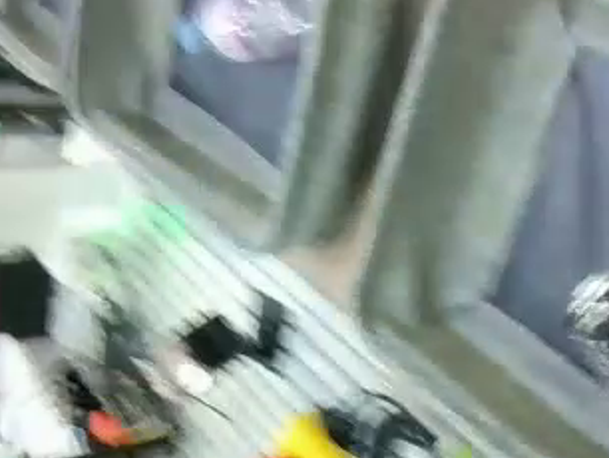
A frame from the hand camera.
How far is the spot at (418, 325) to the spot at (584, 401) (centimeters)?
approx. 11.0 centimeters
Of the two, the spot at (418, 325) and the spot at (98, 32), which one is farther back?
the spot at (98, 32)
is the spot at (472, 371) further away than 20 centimeters from cam
(Y/N)
Y
Is the separation between the spot at (452, 182) and the camera under 70 centimeters? (Y/N)
Y
